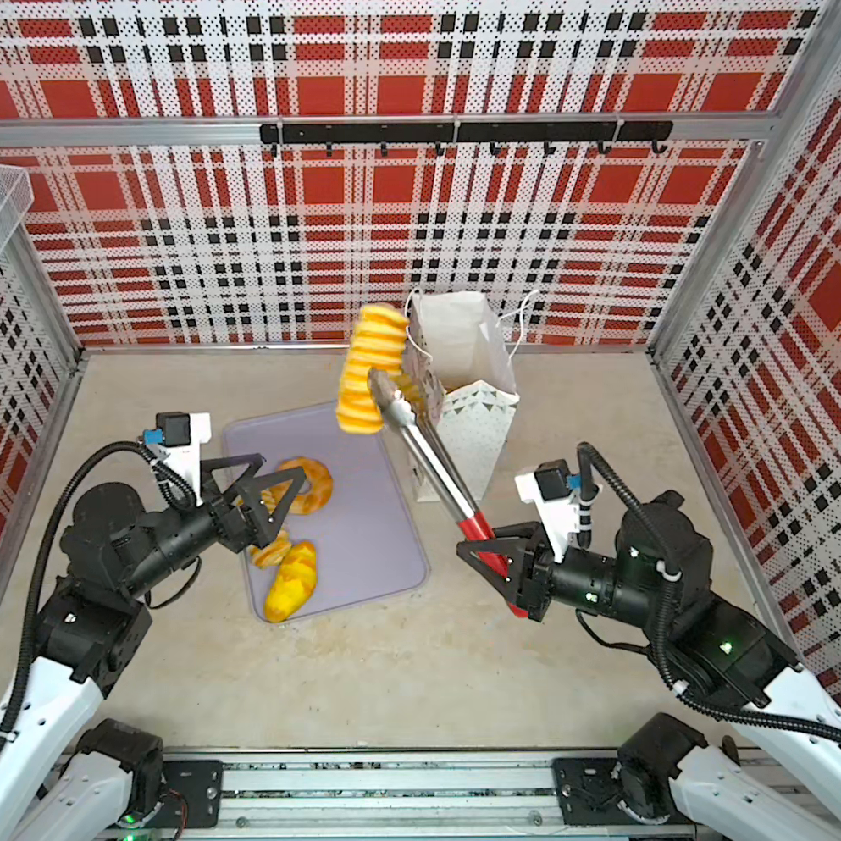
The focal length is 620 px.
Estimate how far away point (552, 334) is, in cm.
125.6
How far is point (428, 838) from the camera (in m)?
0.717
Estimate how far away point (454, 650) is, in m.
0.861
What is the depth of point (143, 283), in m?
1.166
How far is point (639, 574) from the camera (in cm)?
53.6
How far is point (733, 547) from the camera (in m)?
0.996
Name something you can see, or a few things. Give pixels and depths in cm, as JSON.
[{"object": "aluminium base rail", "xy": [291, 826], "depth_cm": 74.1}]
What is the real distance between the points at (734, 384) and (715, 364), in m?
0.065
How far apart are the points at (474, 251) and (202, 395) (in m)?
0.568
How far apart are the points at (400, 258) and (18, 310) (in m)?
0.689
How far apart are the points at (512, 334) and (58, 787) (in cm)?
105.8
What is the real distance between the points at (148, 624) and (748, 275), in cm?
103.9
